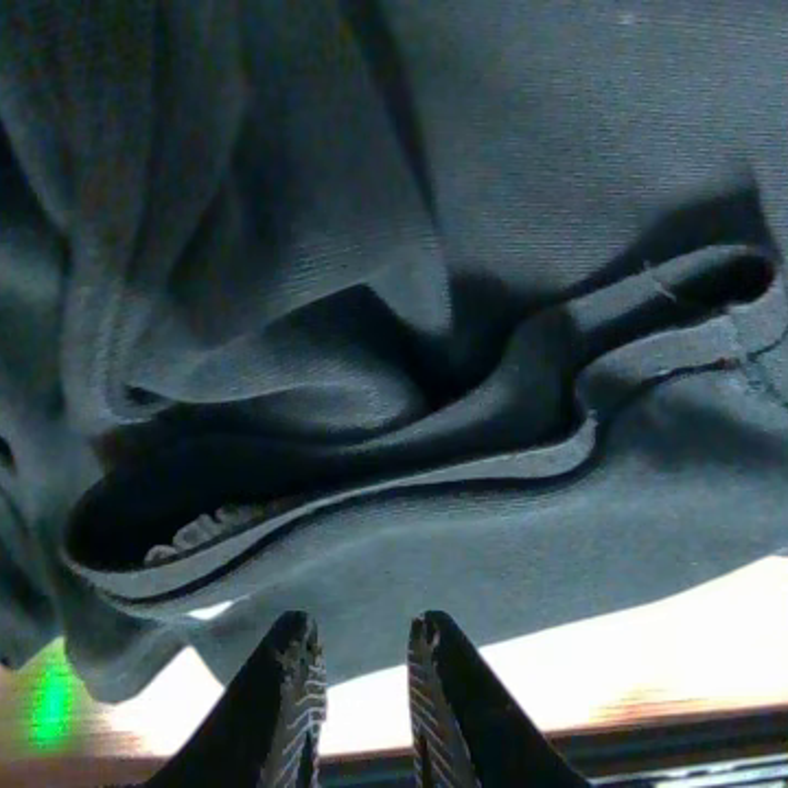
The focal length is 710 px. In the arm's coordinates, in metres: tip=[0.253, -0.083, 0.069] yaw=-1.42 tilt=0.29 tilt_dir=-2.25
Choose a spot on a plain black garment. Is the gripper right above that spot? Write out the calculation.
Plain black garment: pixel (515, 303)
Spot straight below the gripper: (312, 423)
Offset right in the picture ~ 0.043 m
Offset up in the picture ~ 0.013 m
Picture right, in the arm's axes = (cos(yaw), sin(yaw)) = (cos(-1.42), sin(-1.42)) = (0.150, -0.989)
Picture up, in the arm's axes = (-sin(yaw), cos(yaw)) = (0.989, 0.150)
Move = offset right * picture right + offset up * picture up = 0.043 * (0.150, -0.989) + 0.013 * (0.989, 0.150) = (0.019, -0.041) m
Target = tip + move = (0.253, -0.083) + (0.019, -0.041) = (0.272, -0.124) m
Length of the move = sqrt(0.019**2 + (-0.041)**2) = 0.045 m
Lined up (within 0.02 m)? 0.045 >= 0.02, so no
